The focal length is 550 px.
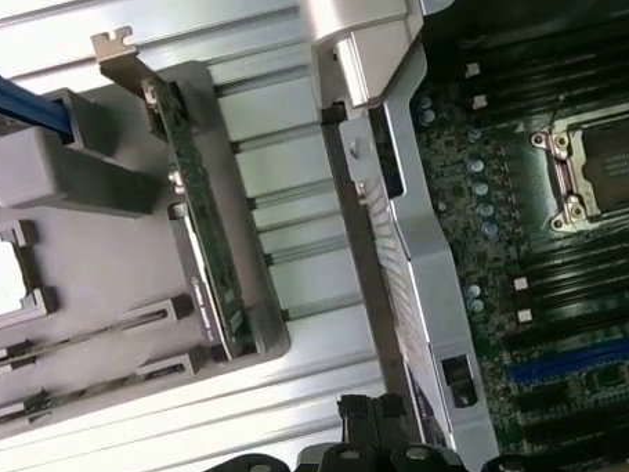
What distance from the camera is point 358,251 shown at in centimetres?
35.3

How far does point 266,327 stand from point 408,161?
0.175 meters

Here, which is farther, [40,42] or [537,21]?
[40,42]

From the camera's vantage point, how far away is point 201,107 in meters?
0.369

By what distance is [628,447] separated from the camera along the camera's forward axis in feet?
1.124

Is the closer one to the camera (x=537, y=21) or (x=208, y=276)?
(x=208, y=276)

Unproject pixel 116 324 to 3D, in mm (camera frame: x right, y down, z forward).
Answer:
(-130, 59, 363)

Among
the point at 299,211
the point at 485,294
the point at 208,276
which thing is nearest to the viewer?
the point at 208,276

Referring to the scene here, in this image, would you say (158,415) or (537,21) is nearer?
(537,21)

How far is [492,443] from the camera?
0.200 meters

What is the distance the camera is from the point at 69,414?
370 mm

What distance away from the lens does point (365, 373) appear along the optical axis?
0.367m

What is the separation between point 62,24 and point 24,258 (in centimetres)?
16.0

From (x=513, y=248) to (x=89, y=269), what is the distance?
28.0cm

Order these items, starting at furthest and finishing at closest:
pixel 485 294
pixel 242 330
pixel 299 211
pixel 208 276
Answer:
pixel 299 211 → pixel 485 294 → pixel 242 330 → pixel 208 276

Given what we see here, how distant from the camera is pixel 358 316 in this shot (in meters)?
0.367

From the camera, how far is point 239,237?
0.367 metres

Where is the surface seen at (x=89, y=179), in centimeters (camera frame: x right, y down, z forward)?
(-11.0, -2.8, 27.3)

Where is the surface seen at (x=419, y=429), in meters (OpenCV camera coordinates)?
(0.069, 0.127, 0.351)

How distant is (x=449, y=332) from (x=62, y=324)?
276 millimetres

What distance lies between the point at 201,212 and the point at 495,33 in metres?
0.210

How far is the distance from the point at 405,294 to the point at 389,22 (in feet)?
0.357

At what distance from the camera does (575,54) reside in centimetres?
34.4
